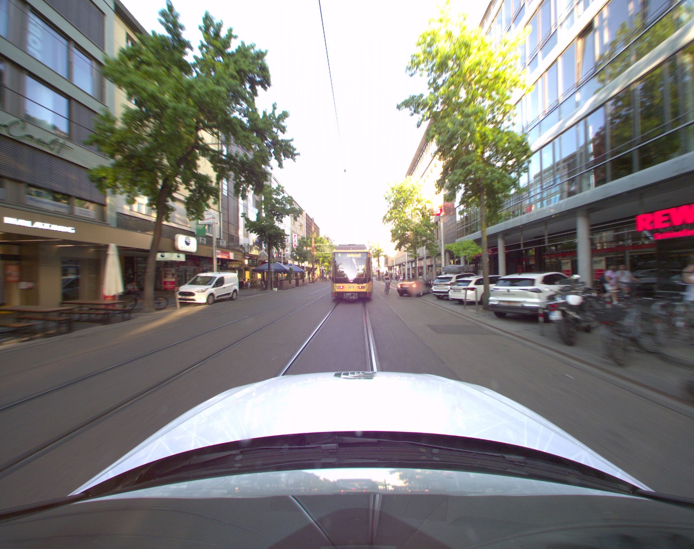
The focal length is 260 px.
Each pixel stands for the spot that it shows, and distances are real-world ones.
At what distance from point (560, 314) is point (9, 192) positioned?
19.0 metres

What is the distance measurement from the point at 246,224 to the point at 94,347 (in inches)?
859

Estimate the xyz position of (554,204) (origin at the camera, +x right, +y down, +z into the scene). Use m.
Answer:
(9.32, -3.12, 11.95)

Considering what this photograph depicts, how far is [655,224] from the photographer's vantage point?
8300 mm

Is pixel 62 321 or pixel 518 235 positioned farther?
pixel 518 235

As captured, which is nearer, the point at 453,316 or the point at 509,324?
the point at 509,324

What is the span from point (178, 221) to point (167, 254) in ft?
17.1

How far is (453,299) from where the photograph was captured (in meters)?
13.4

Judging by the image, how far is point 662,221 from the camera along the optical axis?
27.0 feet

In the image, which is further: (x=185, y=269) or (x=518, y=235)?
(x=185, y=269)

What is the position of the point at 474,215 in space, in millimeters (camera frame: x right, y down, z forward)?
(12236, -5639, 25906)

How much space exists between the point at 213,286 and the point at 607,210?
19497 millimetres

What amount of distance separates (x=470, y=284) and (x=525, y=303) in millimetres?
4925

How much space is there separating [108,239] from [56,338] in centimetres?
627

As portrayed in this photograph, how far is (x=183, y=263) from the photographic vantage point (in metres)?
20.3

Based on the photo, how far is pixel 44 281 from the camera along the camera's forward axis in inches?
444

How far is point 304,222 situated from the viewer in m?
63.7

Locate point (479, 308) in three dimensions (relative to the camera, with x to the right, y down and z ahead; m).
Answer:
(5.86, 1.62, 11.94)

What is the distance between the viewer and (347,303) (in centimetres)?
1409

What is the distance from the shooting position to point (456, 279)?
51.3ft

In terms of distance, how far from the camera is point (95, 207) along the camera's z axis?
13.5 metres

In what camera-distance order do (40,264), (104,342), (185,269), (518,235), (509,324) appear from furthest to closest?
(185,269)
(518,235)
(40,264)
(509,324)
(104,342)

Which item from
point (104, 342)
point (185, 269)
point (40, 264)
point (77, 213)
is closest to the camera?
point (104, 342)
